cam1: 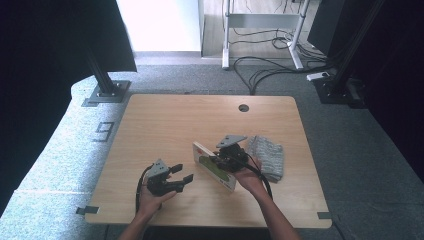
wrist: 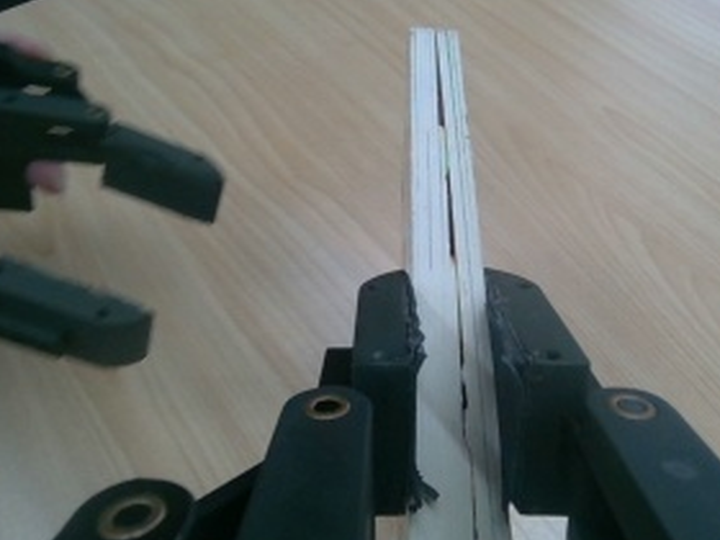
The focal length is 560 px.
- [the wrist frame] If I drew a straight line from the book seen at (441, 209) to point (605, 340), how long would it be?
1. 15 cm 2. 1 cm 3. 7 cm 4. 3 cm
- 1. 15 cm
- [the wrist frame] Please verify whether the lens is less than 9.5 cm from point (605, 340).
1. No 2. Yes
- 1. No
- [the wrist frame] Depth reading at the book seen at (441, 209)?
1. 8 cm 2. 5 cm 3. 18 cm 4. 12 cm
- 4. 12 cm
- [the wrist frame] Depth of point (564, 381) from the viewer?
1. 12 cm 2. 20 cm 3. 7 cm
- 3. 7 cm
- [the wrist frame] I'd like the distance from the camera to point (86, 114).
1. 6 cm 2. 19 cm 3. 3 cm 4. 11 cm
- 2. 19 cm
